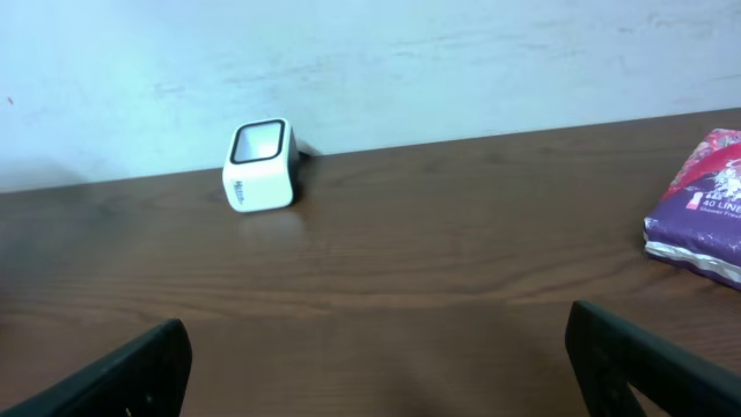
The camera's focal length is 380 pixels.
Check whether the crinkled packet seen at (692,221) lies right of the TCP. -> yep
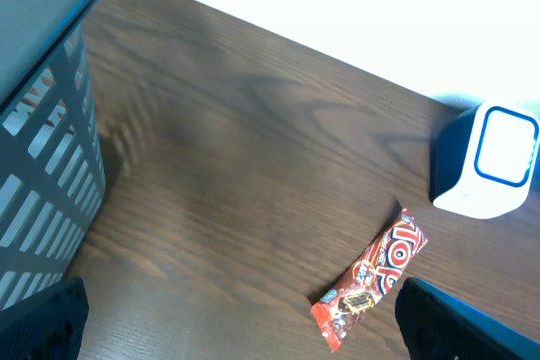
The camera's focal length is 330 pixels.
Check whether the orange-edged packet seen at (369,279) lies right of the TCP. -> yep
